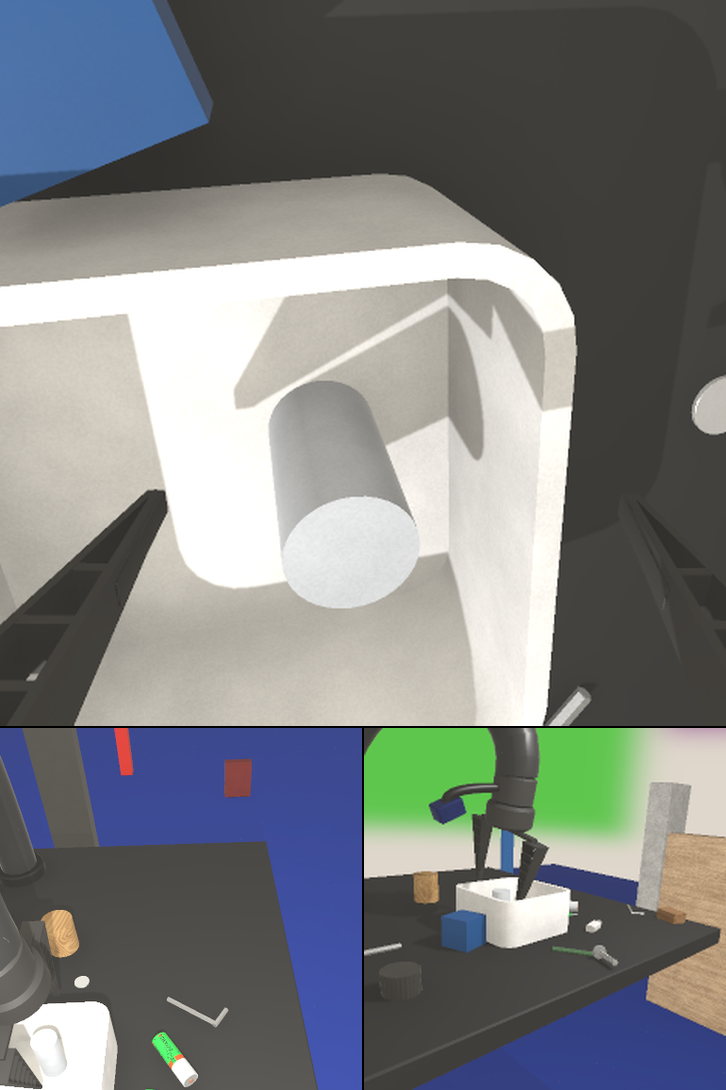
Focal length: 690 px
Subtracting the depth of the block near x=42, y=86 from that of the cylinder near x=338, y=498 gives 27 millimetres.
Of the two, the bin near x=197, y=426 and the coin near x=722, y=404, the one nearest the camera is the bin.
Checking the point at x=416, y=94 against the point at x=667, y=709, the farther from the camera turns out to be the point at x=667, y=709.
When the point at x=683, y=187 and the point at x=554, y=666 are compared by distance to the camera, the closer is the point at x=683, y=187.
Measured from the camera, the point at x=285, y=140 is 169 millimetres away.
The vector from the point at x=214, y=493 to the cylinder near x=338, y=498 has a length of 71 millimetres.
